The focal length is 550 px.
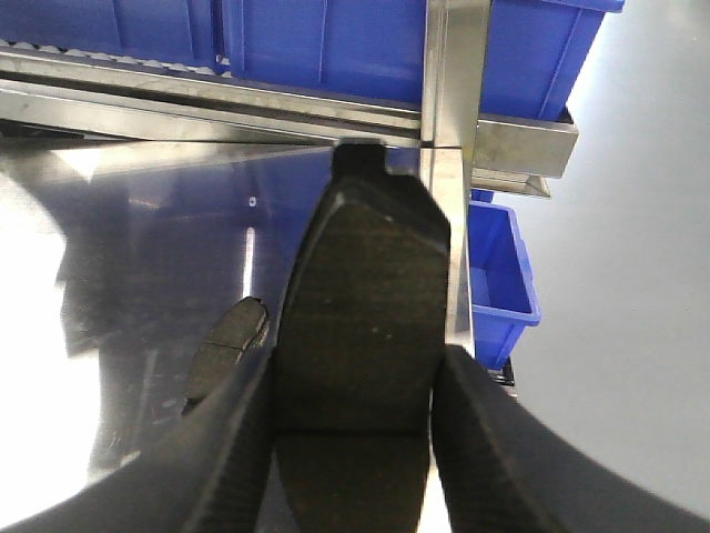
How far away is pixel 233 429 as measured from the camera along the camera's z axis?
0.274 ft

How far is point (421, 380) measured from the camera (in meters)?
0.112

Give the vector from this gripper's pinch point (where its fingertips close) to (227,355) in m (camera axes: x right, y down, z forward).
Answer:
(-0.095, 0.050, 0.285)

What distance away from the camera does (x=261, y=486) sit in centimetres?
10.0

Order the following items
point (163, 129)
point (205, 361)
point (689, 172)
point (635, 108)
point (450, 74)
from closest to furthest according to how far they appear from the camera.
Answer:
1. point (205, 361)
2. point (450, 74)
3. point (163, 129)
4. point (689, 172)
5. point (635, 108)

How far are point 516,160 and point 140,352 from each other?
51.6cm

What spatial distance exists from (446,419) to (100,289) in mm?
448

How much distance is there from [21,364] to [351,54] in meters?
0.501

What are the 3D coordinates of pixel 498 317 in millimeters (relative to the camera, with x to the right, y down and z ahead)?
(305, 151, 1194)

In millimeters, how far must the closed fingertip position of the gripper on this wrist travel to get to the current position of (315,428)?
13

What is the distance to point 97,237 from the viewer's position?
541 mm

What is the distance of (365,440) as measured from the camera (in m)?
0.116

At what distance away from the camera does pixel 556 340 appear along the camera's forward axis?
155.5 cm

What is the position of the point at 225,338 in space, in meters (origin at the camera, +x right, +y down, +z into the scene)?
(-0.099, 0.069, 0.418)

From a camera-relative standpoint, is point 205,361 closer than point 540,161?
Yes

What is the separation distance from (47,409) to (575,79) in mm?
660

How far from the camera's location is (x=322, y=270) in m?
0.104

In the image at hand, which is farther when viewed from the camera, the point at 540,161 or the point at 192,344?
the point at 540,161

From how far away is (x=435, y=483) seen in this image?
0.336 m

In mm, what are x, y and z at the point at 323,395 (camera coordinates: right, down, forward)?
(-7, 30, 111)

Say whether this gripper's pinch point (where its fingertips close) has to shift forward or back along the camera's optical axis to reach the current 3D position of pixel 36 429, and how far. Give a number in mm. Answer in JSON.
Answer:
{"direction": "forward", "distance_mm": 256}

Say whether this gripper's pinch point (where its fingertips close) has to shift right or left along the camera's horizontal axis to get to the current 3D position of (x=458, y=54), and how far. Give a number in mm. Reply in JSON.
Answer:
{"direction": "right", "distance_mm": 108}

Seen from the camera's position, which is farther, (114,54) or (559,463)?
(114,54)

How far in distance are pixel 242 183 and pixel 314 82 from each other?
0.657 ft

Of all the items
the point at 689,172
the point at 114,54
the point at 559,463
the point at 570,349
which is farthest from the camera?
the point at 689,172

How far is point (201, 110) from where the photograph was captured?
686 millimetres

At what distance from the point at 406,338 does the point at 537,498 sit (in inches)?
1.79
